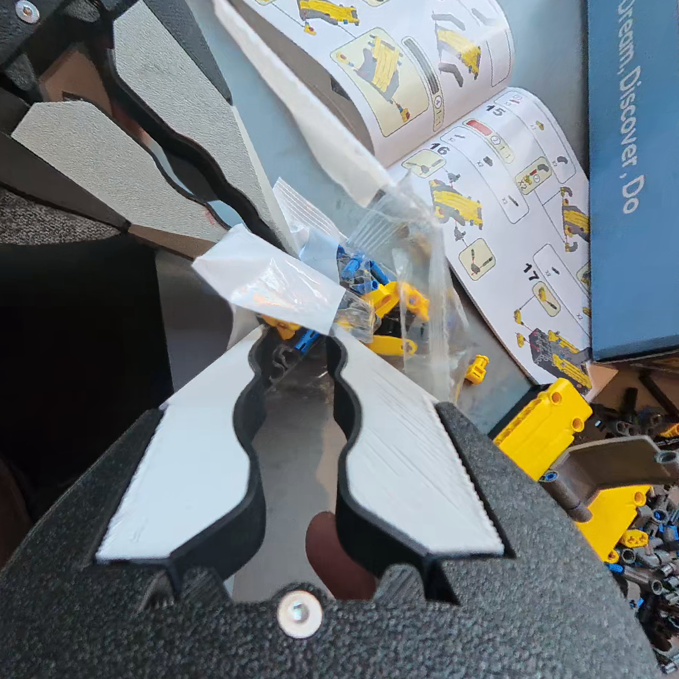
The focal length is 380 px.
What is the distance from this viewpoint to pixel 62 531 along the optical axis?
59 mm

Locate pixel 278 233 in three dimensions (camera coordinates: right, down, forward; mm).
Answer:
(-27, -43, 162)

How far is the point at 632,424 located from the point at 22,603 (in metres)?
0.289

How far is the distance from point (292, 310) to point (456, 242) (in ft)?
0.460

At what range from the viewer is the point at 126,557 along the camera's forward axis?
0.056m

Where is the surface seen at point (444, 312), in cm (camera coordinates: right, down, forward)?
(3.9, -1.0, 15.3)

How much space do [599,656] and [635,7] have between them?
0.357 m

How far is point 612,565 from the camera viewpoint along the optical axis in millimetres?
212

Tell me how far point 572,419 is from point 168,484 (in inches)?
7.56

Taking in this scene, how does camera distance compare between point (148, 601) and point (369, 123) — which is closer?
point (148, 601)

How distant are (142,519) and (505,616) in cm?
6.0

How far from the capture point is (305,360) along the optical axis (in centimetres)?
16.1

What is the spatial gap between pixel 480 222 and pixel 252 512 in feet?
0.716

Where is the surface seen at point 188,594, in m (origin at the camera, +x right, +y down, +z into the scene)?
(-0.023, 0.038, 0.052)

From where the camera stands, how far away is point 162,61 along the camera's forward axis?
13.5 cm

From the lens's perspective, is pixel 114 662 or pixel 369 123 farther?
pixel 369 123

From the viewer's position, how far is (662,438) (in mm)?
243

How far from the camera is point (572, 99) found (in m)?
0.297

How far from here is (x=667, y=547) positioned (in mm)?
226

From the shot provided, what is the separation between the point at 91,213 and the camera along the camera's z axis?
0.125m
